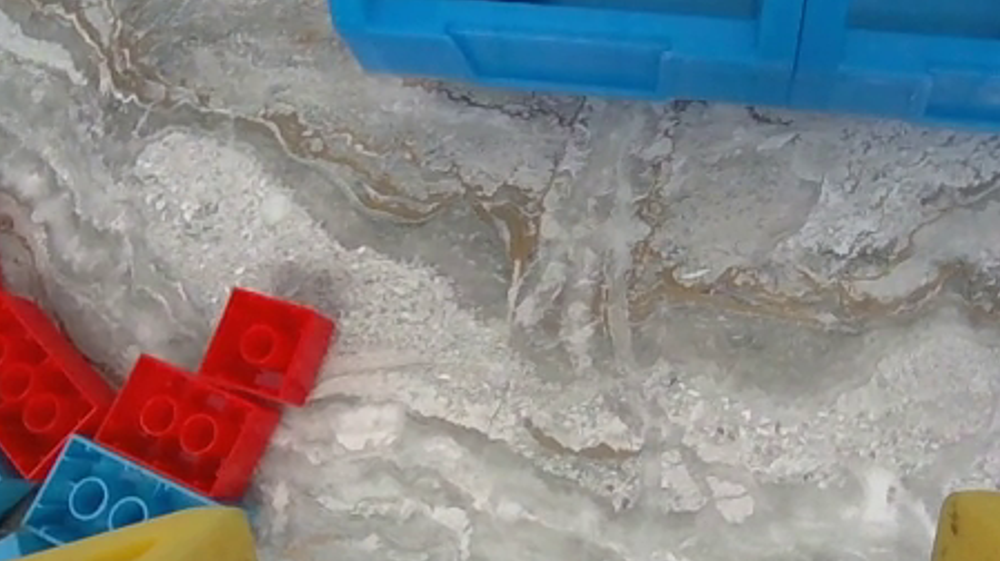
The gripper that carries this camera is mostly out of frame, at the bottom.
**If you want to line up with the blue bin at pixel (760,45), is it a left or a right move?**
For the blue bin at pixel (760,45), it's right.

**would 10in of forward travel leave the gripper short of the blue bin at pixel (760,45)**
Nope.

